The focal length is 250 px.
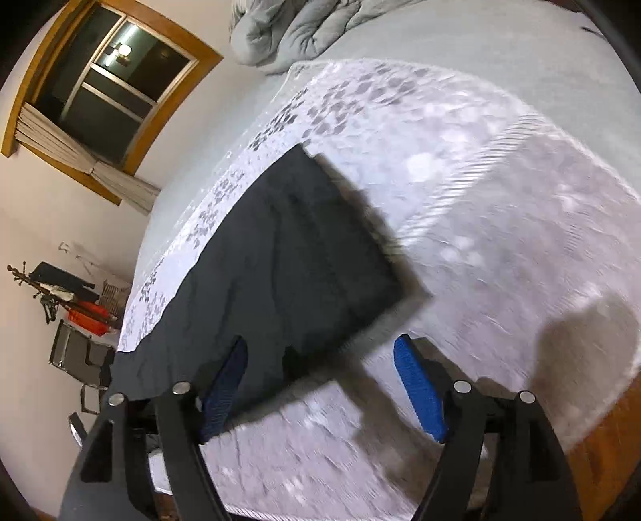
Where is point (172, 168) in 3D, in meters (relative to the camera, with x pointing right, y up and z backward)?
(-1.310, 0.929, -1.774)

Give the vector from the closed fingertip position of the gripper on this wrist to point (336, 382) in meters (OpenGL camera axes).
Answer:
(0.010, -0.033, -0.016)

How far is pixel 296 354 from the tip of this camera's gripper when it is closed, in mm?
37

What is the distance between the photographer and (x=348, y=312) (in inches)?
5.60

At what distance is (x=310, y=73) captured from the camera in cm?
45.2

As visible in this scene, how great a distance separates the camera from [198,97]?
4.702 feet

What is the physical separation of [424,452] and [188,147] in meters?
2.310

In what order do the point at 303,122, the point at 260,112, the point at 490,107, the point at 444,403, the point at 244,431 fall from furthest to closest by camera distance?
the point at 260,112 → the point at 303,122 → the point at 244,431 → the point at 490,107 → the point at 444,403

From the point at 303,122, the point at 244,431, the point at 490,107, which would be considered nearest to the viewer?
the point at 490,107

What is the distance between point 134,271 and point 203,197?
2628 mm

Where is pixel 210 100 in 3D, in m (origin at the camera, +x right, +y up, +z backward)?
(-0.881, 1.395, -1.484)

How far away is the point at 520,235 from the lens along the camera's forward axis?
0.100 metres

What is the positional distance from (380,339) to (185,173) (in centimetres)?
132.1

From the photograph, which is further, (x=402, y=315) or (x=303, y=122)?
(x=303, y=122)

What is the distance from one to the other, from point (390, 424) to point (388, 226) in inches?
5.01

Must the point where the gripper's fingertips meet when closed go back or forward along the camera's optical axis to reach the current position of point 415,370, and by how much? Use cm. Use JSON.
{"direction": "back", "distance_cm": 4.2}

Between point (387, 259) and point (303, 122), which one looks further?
point (303, 122)

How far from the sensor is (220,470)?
0.573 feet

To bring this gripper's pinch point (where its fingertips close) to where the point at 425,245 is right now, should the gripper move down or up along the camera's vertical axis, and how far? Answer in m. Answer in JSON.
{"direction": "up", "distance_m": 0.053}

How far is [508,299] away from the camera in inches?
3.81

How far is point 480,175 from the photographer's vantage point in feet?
0.411

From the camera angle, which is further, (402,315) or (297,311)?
(297,311)

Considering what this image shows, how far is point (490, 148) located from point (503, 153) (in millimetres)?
11

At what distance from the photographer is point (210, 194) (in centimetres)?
53.7

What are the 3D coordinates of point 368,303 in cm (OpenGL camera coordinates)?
(2.8, -1.7, -13.8)

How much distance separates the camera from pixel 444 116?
0.155 m

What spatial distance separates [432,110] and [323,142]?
0.439 ft
